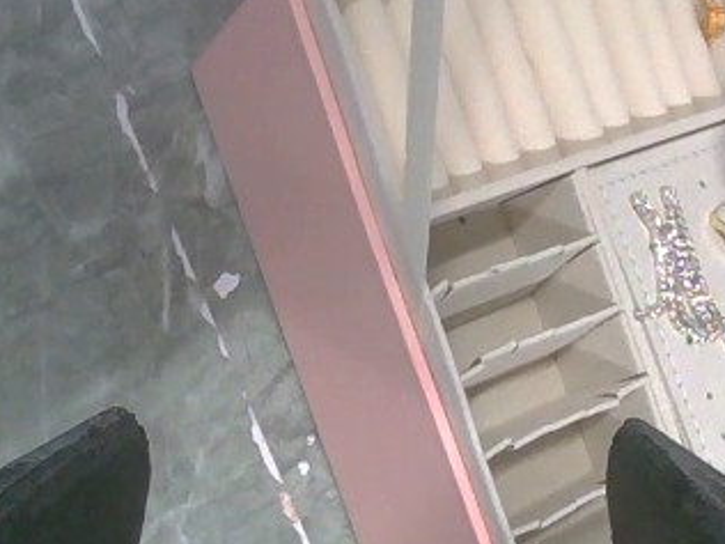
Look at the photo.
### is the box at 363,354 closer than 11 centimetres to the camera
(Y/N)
N

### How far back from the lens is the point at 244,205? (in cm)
30 centimetres

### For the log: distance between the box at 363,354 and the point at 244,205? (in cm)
7 centimetres

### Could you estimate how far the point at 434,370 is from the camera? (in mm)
234 millimetres

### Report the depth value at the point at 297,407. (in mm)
304 millimetres

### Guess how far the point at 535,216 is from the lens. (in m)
0.27 metres

